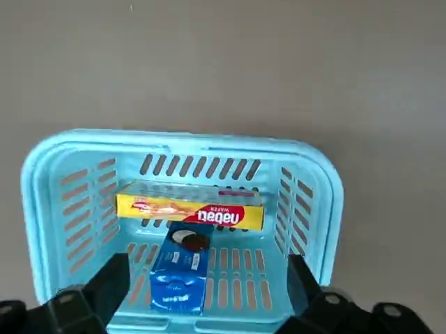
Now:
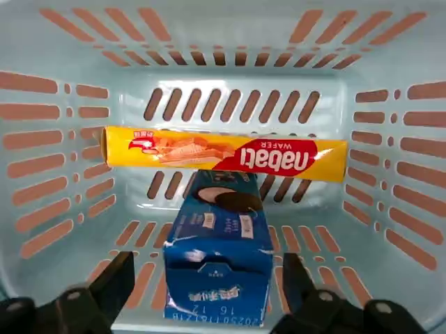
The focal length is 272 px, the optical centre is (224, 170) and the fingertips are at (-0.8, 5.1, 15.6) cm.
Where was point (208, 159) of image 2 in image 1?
[178, 216]
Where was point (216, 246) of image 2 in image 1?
[176, 274]
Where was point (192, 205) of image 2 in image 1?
[168, 244]
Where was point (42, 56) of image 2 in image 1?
[82, 160]
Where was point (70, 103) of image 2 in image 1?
[94, 177]
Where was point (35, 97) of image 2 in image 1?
[77, 182]
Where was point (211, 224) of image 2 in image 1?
[176, 260]
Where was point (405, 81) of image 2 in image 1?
[297, 175]
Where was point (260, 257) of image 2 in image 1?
[199, 280]
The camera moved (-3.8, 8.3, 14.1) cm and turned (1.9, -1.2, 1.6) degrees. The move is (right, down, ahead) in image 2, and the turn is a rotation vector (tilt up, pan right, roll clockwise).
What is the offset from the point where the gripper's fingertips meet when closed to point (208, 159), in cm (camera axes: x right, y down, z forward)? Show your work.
In image 1: (178, 216)
Lens distortion: small
With the camera's turn undone = (178, 216) rotated by (-1.9, 1.2, -1.6) degrees = (185, 226)
Parallax in y = 226 − 159 = 67 px
Pixels from centre = 226 − 170 = 56 px
Depth = (focal length × move down − pixels from centre × move ahead) / parallax = (272 × 8.3 − 56 × 14.1) / 67 = (2257.6 − 789.6) / 67 = 1468 / 67 = 21.9 cm
Right of the camera = (x − centre x) × depth / focal length = (208 − 224) × 21.9 / 272 = -1.3 cm
Down from the camera = (y − centre y) × depth / focal length = (159 − 170) × 21.9 / 272 = -0.9 cm
From the fingertips = (right, down, depth) − fingertips = (-1.3, -0.9, 21.9) − (-0.8, 5.1, 15.6) = (-0.5, -6.0, 6.3) cm
If I closed now, would that point be between the fingertips? no
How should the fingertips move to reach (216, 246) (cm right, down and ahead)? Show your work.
In image 1: (176, 274)
Lens distortion: small, but there's too little parallax to triangulate reliably
Depth ≈ 15.0 cm
Right of the camera = (x − centre x) × depth / focal length = (216 − 224) × 15.0 / 272 = -0.4 cm
Down from the camera = (y − centre y) × depth / focal length = (246 − 170) × 15.0 / 272 = 4.2 cm
From the fingertips = (right, down, depth) − fingertips = (-0.4, 4.2, 15.0) − (-0.8, 5.1, 15.6) = (0.4, -0.9, -0.6) cm
If I closed now, would that point be between the fingertips? yes
